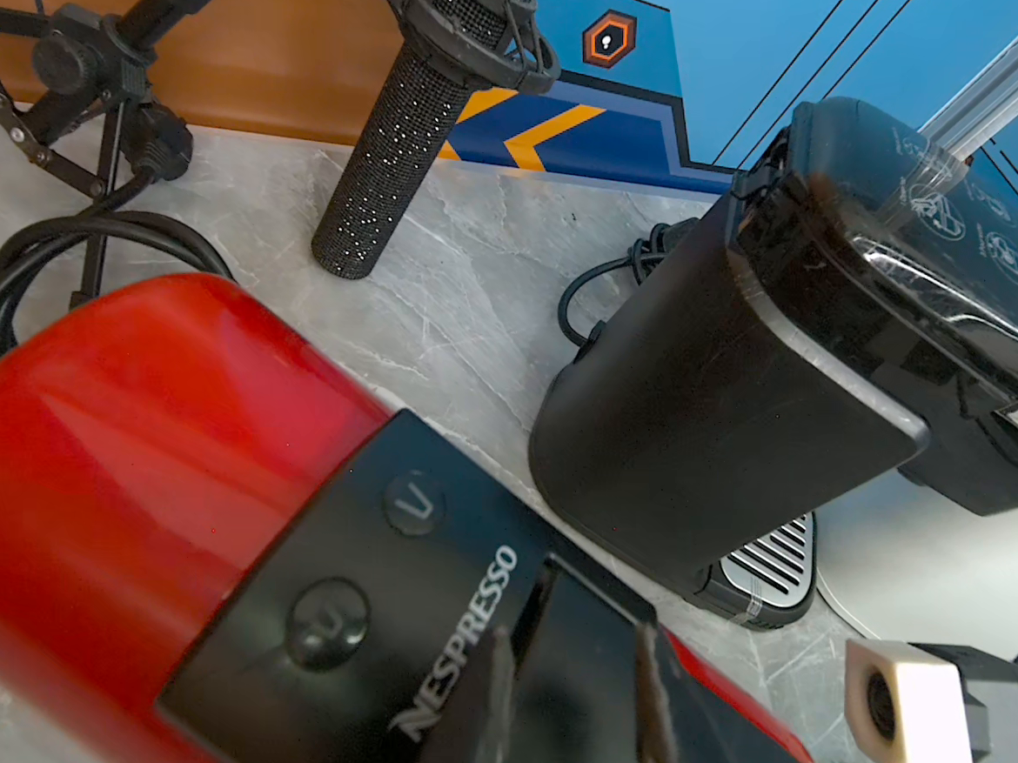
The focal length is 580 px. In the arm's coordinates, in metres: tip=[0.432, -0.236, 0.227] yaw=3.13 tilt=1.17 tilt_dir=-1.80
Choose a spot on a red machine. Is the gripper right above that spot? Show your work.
Red machine: pixel (219, 556)
Spot straight below the gripper: (348, 747)
Error right in the picture ≈ -0.055 m
Error up in the picture ≈ 0.008 m
Picture right, in the arm's axes = (cos(yaw), sin(yaw)) = (cos(3.13), sin(3.13)) = (-1.000, 0.012)
Picture up, in the arm's axes = (-sin(yaw), cos(yaw)) = (-0.012, -1.000)
Move = error right · picture right + error up · picture up = -0.055 · (-1.000, 0.012) + 0.008 · (-0.012, -1.000) = (0.055, -0.009) m
Goal = tip + move = (0.432, -0.236) + (0.055, -0.009) = (0.487, -0.245) m
Distance to move = √(0.055² + (-0.009)²) = 0.056 m
Lined up (within 0.02 m)? 0.056 ≥ 0.02, so no
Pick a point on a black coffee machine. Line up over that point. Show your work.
Black coffee machine: pixel (857, 331)
Spot straight below the gripper: (348, 747)
Error right in the picture ≈ 0.116 m
Error up in the picture ≈ 0.106 m
Picture right, in the arm's axes = (cos(yaw), sin(yaw)) = (cos(3.13), sin(3.13)) = (-1.000, 0.012)
Picture up, in the arm's axes = (-sin(yaw), cos(yaw)) = (-0.012, -1.000)
Move = error right · picture right + error up · picture up = 0.116 · (-1.000, 0.012) + 0.106 · (-0.012, -1.000) = (-0.117, -0.105) m
Goal = tip + move = (0.432, -0.236) + (-0.117, -0.105) = (0.315, -0.341) m
Distance to move = √((-0.117)² + (-0.105)²) = 0.157 m
Lined up already (within 0.02 m)? 0.157 ≥ 0.02, so no
